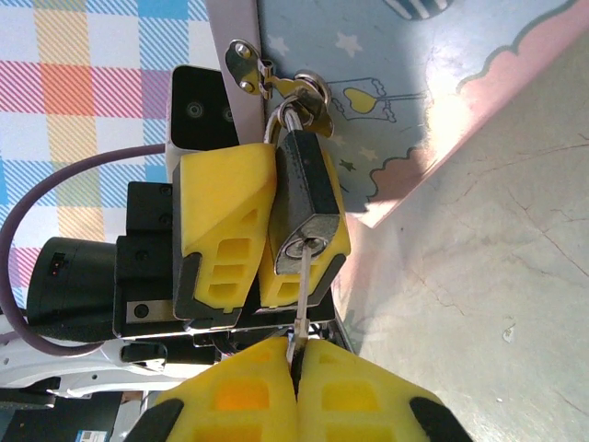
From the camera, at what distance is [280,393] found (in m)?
0.065

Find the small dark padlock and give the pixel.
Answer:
(304, 207)

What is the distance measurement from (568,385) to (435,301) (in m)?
0.104

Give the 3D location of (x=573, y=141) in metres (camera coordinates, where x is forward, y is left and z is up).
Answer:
(0.140, -0.111, 0.032)

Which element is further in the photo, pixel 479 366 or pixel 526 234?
pixel 479 366

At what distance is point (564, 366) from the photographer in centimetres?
14.2

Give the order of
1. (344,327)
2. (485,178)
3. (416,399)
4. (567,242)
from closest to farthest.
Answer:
(416,399)
(567,242)
(485,178)
(344,327)

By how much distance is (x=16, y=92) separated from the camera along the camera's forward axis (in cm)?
64.9

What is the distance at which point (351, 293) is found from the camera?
0.450m

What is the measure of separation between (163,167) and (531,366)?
67.2 centimetres

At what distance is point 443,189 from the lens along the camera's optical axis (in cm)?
23.7

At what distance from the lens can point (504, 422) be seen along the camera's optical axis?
0.571ft

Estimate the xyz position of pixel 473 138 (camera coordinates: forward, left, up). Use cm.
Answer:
(20.5, -10.5, 4.8)

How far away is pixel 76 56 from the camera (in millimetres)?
641

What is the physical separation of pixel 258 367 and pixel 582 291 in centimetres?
13.2

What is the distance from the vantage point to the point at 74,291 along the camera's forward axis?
22.2 cm

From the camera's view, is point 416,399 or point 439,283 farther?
point 439,283

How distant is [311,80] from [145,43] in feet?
2.137
